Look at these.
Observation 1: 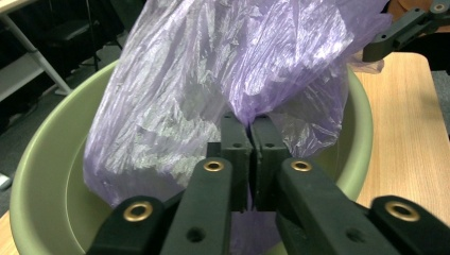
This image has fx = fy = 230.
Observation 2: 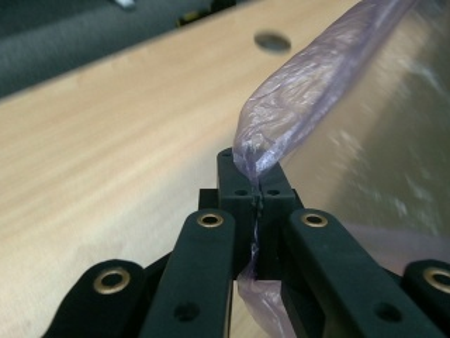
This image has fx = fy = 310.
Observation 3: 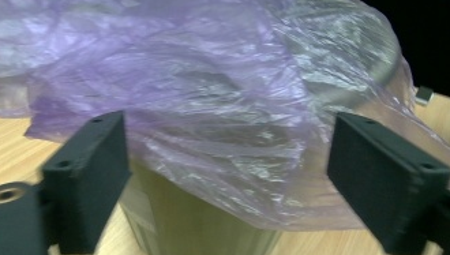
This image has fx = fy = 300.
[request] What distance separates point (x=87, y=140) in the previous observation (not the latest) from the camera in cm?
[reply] Around 25.8 cm.
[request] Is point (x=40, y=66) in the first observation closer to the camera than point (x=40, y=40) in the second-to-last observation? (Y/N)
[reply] N.
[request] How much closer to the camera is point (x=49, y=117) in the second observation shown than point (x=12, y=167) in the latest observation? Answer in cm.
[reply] 6.7 cm.
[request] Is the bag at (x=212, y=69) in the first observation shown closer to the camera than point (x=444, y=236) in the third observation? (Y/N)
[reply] N.
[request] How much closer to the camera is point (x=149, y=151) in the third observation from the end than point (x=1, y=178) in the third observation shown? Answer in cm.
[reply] 20.8 cm.
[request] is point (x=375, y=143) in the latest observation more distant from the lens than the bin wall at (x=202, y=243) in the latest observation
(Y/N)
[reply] N.
